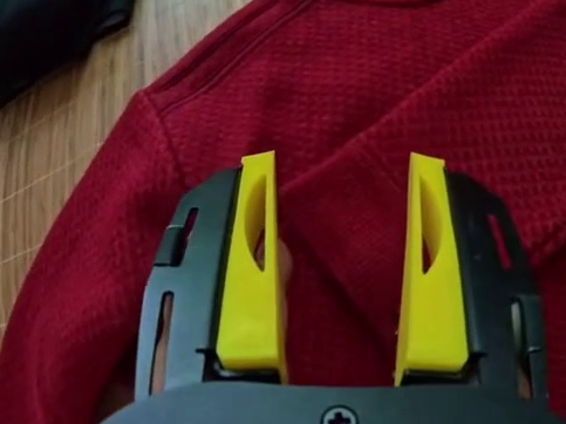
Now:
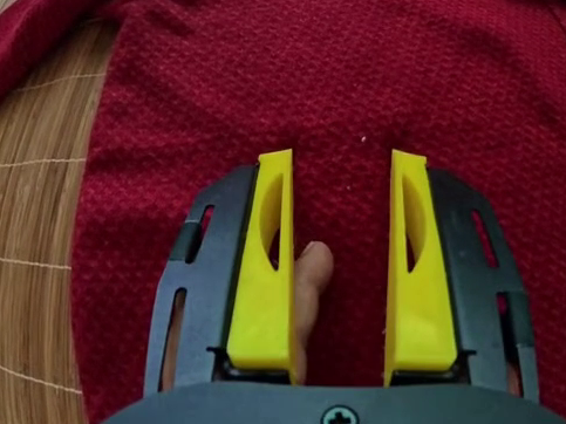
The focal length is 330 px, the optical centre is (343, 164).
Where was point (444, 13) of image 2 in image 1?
[554, 262]
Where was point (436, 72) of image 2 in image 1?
[563, 357]
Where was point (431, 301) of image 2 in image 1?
moved
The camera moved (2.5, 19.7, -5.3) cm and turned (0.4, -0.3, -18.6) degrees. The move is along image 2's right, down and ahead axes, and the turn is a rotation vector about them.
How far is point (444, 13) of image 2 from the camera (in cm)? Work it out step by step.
Match in image 1: (554, 262)
Lens distortion: too large to triangulate
Depth by eye ≈ 21.1 cm
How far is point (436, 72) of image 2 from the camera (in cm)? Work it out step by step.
Match in image 1: (563, 357)
Lens distortion: too large to triangulate
Depth by eye ≈ 19.1 cm
